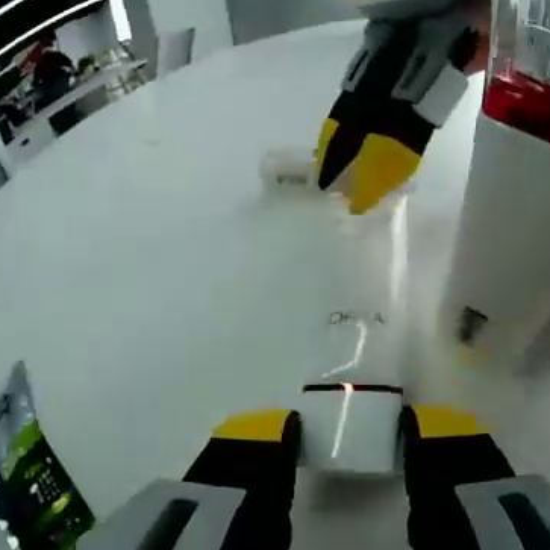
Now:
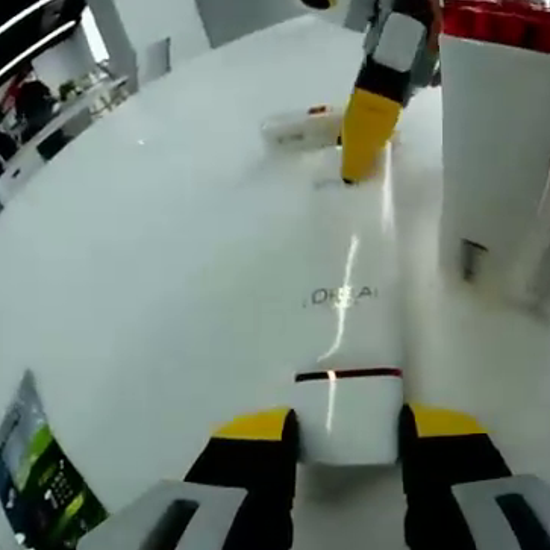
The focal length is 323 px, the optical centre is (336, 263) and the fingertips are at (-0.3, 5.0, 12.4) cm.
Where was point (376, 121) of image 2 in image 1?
[392, 169]
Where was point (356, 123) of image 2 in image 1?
[372, 168]
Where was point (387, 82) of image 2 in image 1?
[413, 132]
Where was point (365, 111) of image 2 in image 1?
[383, 157]
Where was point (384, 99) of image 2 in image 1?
[405, 148]
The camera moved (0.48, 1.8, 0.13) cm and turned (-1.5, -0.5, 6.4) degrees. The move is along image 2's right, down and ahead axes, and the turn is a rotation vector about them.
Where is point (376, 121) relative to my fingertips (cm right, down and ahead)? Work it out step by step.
Match in image 1: (392, 169)
Lens distortion: too large to triangulate
Estimated depth: about 15.5 cm
Right of the camera: about 2.1 cm
Down from the camera: about -7.3 cm
Offset = (right, down, depth) - fingertips = (2.1, -7.3, 15.5) - (-0.3, 5.0, 12.4) = (2.4, -12.3, 3.1) cm
Between the fingers? no
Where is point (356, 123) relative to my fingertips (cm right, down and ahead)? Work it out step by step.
Match in image 1: (372, 168)
Lens distortion: too large to triangulate
Estimated depth: about 15.6 cm
Right of the camera: about 1.1 cm
Down from the camera: about -7.3 cm
Offset = (right, down, depth) - fingertips = (1.1, -7.3, 15.6) - (-0.3, 5.0, 12.4) = (1.4, -12.3, 3.2) cm
Between the fingers? no
